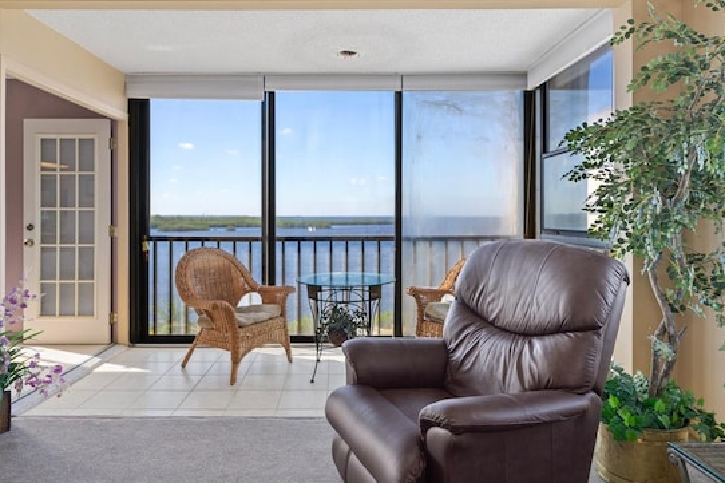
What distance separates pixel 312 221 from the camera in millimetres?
4826

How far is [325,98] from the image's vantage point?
15.7 feet

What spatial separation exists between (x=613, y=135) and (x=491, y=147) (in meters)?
2.48

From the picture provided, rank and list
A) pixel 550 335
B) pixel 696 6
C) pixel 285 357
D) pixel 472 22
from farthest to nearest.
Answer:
pixel 285 357 → pixel 472 22 → pixel 696 6 → pixel 550 335

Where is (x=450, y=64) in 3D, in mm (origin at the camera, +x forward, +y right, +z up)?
(4308, 712, 1440)

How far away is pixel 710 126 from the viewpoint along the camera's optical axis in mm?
1989

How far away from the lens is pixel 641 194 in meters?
2.17

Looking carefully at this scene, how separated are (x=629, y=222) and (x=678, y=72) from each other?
61cm

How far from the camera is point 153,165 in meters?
4.71

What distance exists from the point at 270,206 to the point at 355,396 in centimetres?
291

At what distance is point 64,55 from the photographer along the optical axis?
3.57m

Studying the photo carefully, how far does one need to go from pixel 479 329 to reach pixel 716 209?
1.05 meters

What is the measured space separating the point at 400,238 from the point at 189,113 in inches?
87.7

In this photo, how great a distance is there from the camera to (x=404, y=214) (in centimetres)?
471

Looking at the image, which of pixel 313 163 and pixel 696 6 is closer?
pixel 696 6

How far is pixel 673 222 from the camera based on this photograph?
2083 millimetres

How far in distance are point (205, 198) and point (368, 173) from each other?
1.51 m

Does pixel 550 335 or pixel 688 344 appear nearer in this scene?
pixel 550 335

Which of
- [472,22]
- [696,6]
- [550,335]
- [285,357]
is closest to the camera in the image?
[550,335]

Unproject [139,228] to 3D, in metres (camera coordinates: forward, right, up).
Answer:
(4.67, -1.99, 0.12)

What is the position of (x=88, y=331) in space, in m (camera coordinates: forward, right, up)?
(4.60, -2.40, -0.78)

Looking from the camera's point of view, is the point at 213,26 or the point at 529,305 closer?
the point at 529,305

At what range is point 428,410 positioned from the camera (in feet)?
5.55
